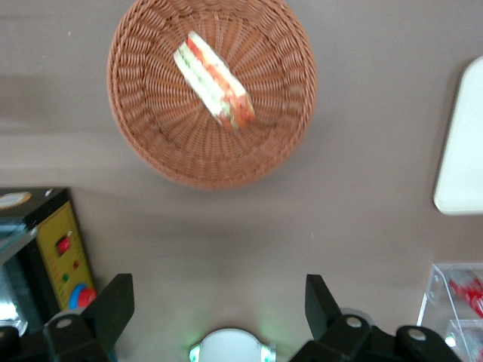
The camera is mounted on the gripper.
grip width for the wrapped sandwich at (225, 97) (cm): 5
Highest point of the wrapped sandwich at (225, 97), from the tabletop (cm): 12
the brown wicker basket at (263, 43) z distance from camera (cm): 43
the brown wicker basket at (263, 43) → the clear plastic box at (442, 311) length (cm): 66
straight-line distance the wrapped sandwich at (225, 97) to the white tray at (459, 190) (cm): 46
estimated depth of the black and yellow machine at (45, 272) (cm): 46
